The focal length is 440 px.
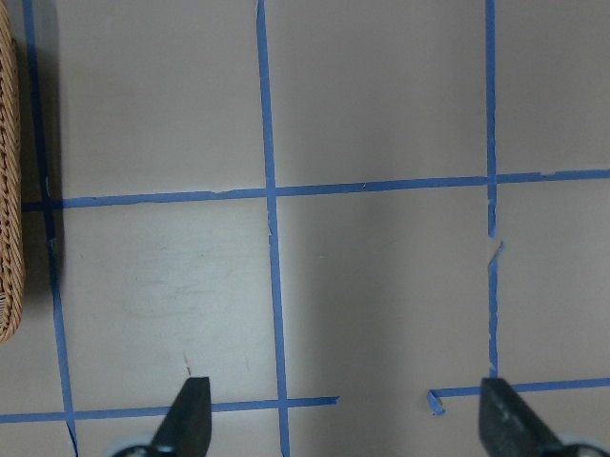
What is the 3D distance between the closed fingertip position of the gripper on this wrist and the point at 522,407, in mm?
61

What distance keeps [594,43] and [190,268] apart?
49.7cm

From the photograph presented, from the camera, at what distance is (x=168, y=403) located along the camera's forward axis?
1.635ft

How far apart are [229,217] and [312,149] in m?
0.116

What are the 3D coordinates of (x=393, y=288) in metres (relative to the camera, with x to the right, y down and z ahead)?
(0.095, 0.065, 0.490)

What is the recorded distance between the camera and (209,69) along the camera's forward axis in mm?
465

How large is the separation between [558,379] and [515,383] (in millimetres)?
50

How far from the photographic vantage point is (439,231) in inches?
19.09

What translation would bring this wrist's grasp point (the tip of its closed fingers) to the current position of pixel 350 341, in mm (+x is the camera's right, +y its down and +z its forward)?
(35, 67, 335)

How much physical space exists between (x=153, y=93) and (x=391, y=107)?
0.251 meters

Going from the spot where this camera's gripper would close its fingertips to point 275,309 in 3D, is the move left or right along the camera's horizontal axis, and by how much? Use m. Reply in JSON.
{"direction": "left", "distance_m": 0.048}

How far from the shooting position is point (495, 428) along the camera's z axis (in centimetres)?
13.3

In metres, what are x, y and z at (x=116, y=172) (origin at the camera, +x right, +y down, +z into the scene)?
(-0.204, -0.062, 0.473)

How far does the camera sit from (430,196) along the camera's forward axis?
481mm

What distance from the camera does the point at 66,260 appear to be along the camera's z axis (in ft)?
1.577

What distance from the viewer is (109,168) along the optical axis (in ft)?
1.550

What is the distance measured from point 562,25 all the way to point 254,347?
1.578 ft

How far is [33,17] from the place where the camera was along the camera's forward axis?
1.497 ft

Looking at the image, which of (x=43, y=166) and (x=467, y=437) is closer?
(x=43, y=166)

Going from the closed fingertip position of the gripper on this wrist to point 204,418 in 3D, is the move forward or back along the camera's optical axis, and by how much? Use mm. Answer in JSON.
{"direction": "back", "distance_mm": 21}

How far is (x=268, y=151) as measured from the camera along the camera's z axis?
0.474 m

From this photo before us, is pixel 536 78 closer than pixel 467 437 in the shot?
Yes

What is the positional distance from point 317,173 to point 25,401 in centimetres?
41.6

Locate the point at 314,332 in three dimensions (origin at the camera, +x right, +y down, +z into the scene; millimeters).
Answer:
(7, 115, 494)

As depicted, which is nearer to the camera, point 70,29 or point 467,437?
point 70,29
